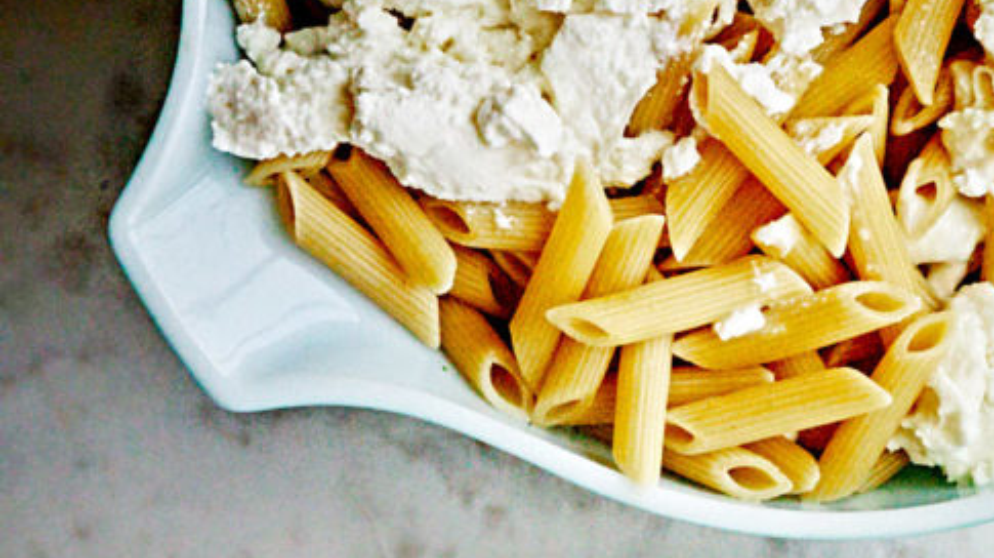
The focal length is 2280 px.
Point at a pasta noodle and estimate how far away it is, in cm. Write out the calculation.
Pixel: (675, 302)
Opposite edges: (558, 329), (798, 277)
Apparent span = sqrt((798 - 558)^2 + (329 - 277)^2) = 246 px
Actual span: about 4.8 cm
Depth = focal length * actual span / apparent span = 2280 * 4.8 / 246 = 44.5 cm
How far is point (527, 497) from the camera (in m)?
0.513
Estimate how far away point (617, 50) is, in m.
0.432
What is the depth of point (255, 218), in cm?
44.8
